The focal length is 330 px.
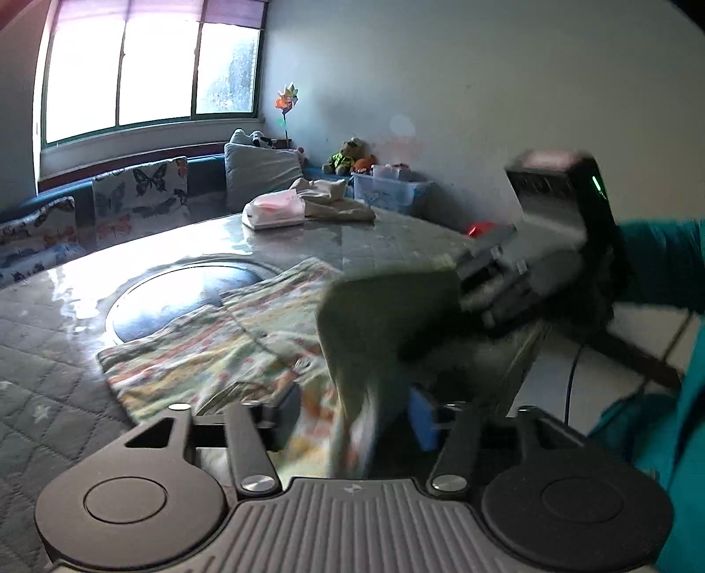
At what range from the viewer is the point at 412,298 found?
195mm

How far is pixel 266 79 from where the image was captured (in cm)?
247.3

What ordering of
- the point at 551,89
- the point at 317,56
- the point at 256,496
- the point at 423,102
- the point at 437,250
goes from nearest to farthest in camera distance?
the point at 256,496, the point at 437,250, the point at 551,89, the point at 423,102, the point at 317,56

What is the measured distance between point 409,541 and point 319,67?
2827 millimetres

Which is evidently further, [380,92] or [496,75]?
[380,92]

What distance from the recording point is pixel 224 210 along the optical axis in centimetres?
197.2

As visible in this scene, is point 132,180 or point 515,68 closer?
point 515,68

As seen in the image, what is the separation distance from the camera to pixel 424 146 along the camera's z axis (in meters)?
1.829

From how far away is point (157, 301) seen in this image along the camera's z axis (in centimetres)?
38.2

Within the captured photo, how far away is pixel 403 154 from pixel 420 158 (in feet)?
0.410

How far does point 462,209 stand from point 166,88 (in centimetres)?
257.9

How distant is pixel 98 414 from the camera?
213 millimetres

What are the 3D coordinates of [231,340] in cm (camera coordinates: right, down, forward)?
(-13.0, 3.2, 32.8)

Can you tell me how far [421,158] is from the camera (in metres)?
1.868

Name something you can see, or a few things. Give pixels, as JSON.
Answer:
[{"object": "bright window", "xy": [145, 66]}, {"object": "teal sleeve", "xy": [662, 265]}]

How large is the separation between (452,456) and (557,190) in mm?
212

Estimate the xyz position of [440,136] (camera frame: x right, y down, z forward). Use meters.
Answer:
(0.512, -1.038, 1.729)

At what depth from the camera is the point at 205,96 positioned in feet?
7.426
